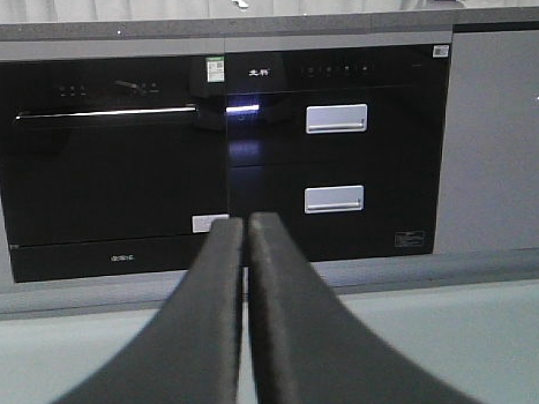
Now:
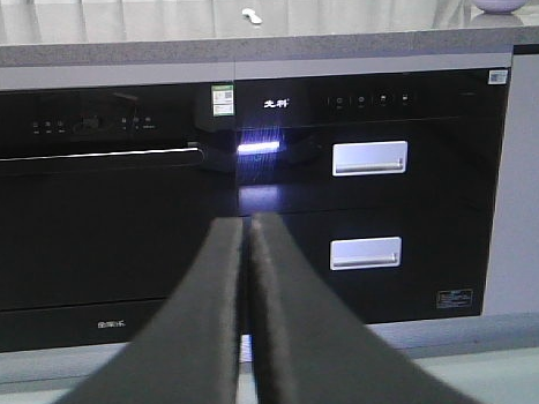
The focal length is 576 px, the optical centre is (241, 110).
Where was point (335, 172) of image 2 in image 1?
[308, 130]
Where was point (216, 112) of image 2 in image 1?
[209, 79]
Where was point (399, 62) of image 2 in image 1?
[359, 39]
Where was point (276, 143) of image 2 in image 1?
[257, 106]
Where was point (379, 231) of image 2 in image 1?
[345, 180]
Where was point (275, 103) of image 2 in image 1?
[258, 72]
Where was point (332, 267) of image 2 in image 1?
[306, 210]
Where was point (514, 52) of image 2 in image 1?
[453, 30]
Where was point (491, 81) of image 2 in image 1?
[435, 54]
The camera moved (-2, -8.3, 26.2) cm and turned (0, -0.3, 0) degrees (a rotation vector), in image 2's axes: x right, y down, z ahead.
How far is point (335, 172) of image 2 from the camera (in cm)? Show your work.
In image 1: (308, 130)
Lens distortion: small
With the camera's turn undone = (308, 130) rotated by (0, 0.3, 0) degrees = (311, 130)
Disparity in y = 130 - 172 = -42 px
Pixels from centre = 130 - 110 = 20 px
Depth = (focal length * move down - pixels from centre * move ahead) / disparity = (576 * (-8.3) - 20 * 26.2) / (-42) = (-4780.8 - 524) / (-42) = -5304.8 / (-42) = 126.3 cm
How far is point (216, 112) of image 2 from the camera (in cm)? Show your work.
In image 1: (209, 79)
Lens distortion: small
With the camera's turn undone = (209, 79) rotated by (0, 0.3, 0) degrees = (212, 79)
Disparity in y = 79 - 112 = -33 px
Pixels from centre = 79 - 110 = -31 px
Depth = (focal length * move down - pixels from centre * move ahead) / disparity = (576 * (-8.3) - (-31) * 26.2) / (-33) = (-4780.8 - (-812.2)) / (-33) = -3968.6 / (-33) = 120.3 cm
